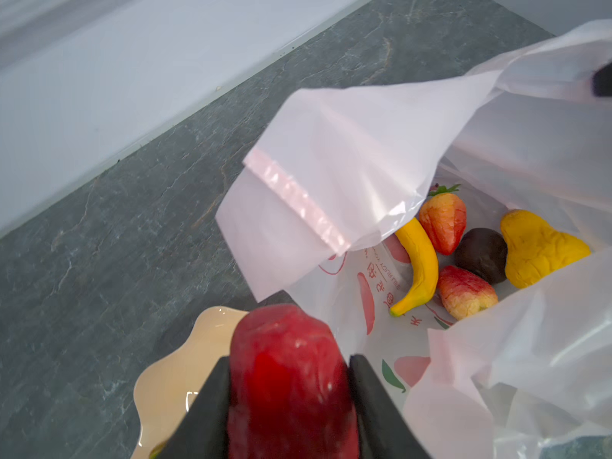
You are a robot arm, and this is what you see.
**Question:** I want to know how far the red strawberry @ [288, 378] is from the camera. (in millimetres) Digits only.
**Answer:** 80

**Question:** From this vantage point, how far off is the dark purple fruit @ [480, 254], in millimetres? Digits only.
**Answer:** 319

**Question:** Can you tell how far the banana @ [419, 266] is from the camera, in millimetres? Digits only.
**Answer:** 340

**Question:** Pixel [259, 313] — depth, in millimetres? Digits only.
**Answer:** 93

**Question:** Is pixel [198, 75] further away from the camera than pixel [425, 181]? Answer yes or no.
**Answer:** yes

**Question:** What is the distance between the camera and the bag @ [354, 158], in millimetres? Digits only.
**Answer:** 85

**Question:** Depth reading at pixel [152, 401], in millimetres? Digits only.
**Answer:** 267

**Question:** Estimate, in the real 3D scene, the distance from the red strawberry @ [288, 378] to pixel [152, 401]. (in millimetres) Digits only.
**Answer:** 278

